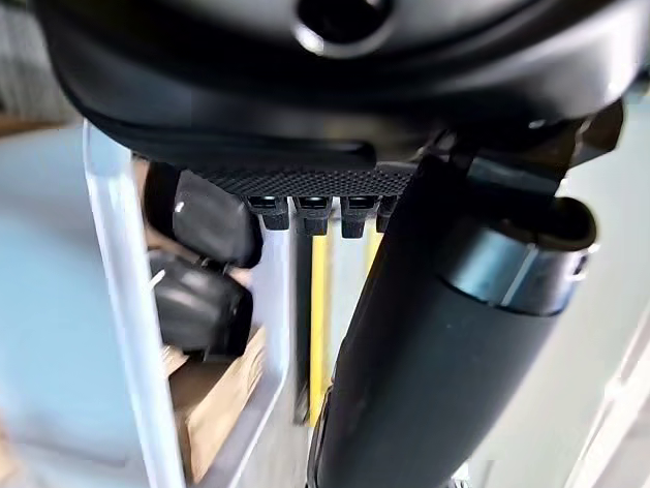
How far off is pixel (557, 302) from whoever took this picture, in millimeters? 63 mm.
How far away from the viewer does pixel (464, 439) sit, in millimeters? 82 mm.
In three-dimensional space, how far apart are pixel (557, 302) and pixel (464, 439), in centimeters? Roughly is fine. 5 cm.
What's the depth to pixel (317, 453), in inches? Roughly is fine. 4 in.
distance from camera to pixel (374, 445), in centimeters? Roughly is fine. 9 cm.
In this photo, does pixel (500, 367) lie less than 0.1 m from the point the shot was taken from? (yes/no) Yes.
